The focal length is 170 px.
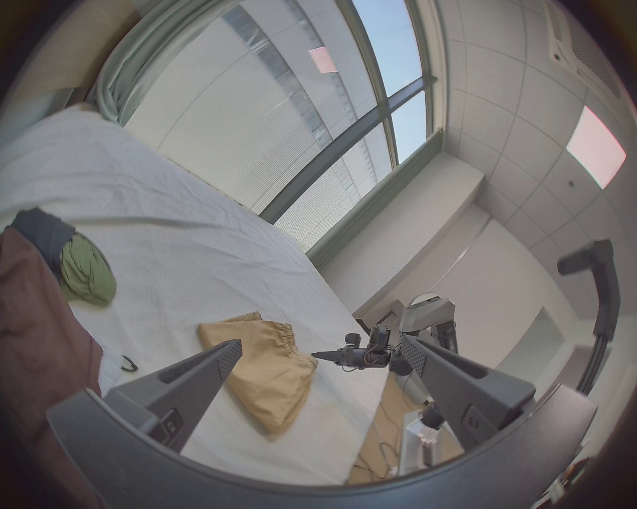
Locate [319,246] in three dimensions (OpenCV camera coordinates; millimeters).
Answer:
(20, -95, 2050)

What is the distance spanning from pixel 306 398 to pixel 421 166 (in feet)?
9.368

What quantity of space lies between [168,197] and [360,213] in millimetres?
1915

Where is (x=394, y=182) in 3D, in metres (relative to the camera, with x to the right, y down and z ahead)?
(1.002, -0.933, 2.016)

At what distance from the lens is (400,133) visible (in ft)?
5.689

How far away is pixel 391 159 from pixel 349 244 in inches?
50.81

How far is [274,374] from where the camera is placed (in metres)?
0.318

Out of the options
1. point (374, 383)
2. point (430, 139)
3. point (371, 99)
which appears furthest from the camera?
point (430, 139)

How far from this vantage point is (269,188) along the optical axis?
1.447 m

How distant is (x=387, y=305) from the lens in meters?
2.554

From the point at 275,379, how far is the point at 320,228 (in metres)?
1.882

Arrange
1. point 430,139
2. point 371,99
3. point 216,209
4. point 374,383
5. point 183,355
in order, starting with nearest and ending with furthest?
point 183,355 < point 374,383 < point 216,209 < point 371,99 < point 430,139

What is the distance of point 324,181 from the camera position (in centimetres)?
162.8

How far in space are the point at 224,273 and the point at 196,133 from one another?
984 mm

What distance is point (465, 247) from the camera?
2.258 metres

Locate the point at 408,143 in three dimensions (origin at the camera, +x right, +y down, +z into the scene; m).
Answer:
(1.256, -1.531, 1.950)

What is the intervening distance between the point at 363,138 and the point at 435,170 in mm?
1389

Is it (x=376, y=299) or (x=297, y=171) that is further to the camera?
(x=376, y=299)

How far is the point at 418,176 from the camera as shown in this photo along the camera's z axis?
2164 mm

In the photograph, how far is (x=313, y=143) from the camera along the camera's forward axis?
4.471ft

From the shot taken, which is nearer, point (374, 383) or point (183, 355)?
point (183, 355)

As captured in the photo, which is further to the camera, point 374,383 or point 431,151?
point 431,151

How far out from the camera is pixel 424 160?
2044 millimetres
